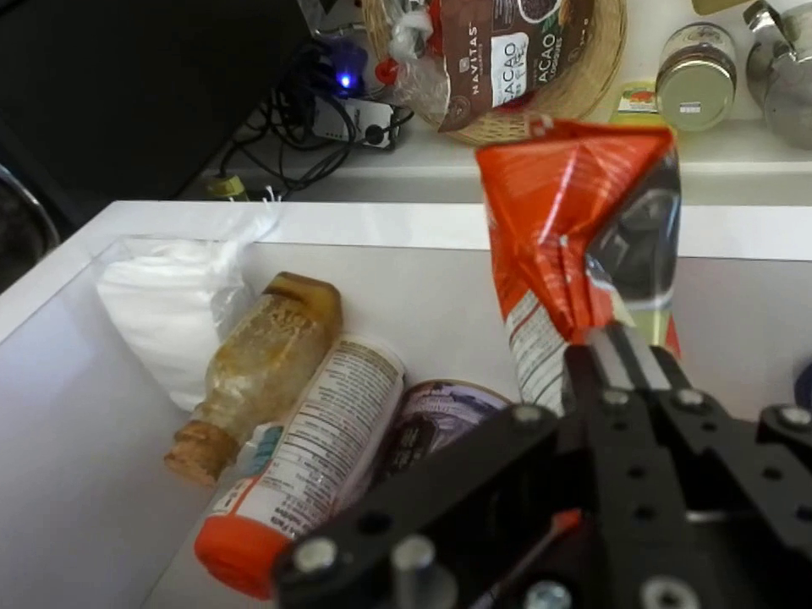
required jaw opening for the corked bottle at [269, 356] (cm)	4.6
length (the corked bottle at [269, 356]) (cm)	11.8
